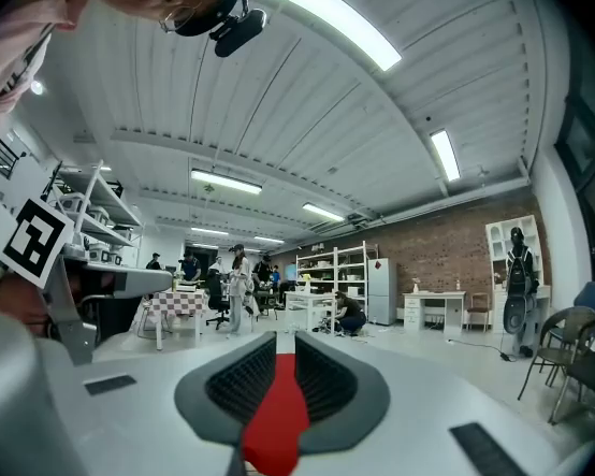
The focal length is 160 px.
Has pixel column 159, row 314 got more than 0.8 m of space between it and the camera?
yep
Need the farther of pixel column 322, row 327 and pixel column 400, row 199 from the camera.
I'd go with pixel column 400, row 199.
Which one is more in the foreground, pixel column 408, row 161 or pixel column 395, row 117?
That would be pixel column 395, row 117.
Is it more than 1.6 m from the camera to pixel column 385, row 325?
yep
